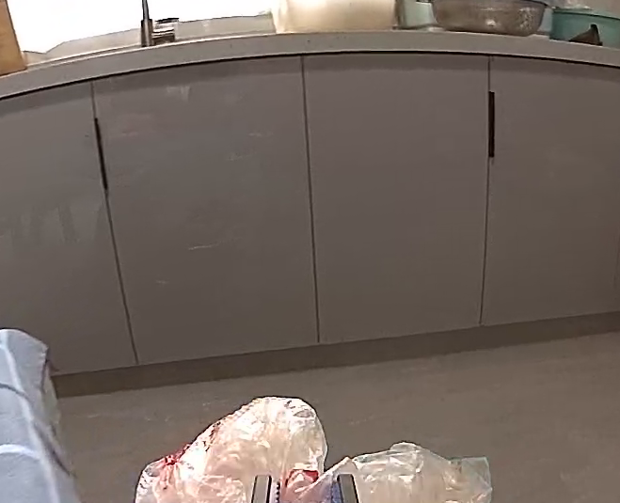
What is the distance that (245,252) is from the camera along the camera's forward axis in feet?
4.084

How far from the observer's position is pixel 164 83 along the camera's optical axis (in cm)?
110.8

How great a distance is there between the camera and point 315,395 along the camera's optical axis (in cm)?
127.7

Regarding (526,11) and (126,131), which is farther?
(526,11)

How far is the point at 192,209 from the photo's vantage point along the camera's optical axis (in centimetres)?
119.7

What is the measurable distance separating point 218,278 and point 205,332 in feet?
0.438

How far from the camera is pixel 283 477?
127 millimetres

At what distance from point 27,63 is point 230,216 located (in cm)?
85.8

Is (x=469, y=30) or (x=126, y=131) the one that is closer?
(x=126, y=131)

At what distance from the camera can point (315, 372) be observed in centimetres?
136.3

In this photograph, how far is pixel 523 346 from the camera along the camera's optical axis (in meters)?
1.437

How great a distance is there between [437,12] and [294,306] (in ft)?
2.484

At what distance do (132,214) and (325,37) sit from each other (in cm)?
53.7

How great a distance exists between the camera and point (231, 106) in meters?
1.144

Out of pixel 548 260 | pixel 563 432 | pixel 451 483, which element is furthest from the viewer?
pixel 548 260

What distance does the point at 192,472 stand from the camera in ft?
0.452

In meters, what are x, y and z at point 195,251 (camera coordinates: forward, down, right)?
(1.227, -0.003, -0.244)

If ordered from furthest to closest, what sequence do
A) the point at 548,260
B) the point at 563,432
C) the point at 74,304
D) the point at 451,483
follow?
the point at 548,260, the point at 74,304, the point at 563,432, the point at 451,483

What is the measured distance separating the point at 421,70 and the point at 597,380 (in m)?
0.831

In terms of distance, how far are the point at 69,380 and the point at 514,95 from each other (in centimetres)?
122.4

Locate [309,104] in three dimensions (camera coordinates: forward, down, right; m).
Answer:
(1.164, -0.301, -0.001)

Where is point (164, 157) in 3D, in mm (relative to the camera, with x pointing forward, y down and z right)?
(1154, -198, -294)

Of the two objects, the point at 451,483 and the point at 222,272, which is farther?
the point at 222,272
